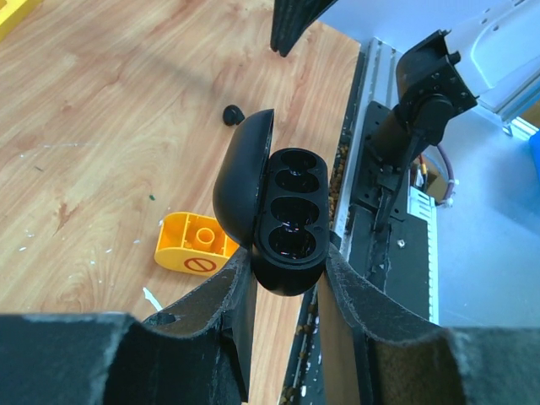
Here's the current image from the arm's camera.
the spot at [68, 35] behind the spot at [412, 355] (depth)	34.6 centimeters
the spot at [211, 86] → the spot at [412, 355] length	42.2 centimeters
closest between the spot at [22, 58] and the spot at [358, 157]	the spot at [22, 58]
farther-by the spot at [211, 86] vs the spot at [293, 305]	11.6 centimeters
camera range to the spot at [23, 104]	32.7 centimeters
